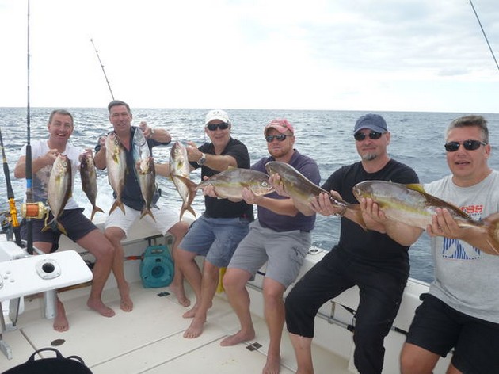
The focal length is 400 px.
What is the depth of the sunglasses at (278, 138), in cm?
250.0
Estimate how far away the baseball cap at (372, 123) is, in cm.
208.0
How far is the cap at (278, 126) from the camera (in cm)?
252.0
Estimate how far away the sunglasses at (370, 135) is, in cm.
207.0
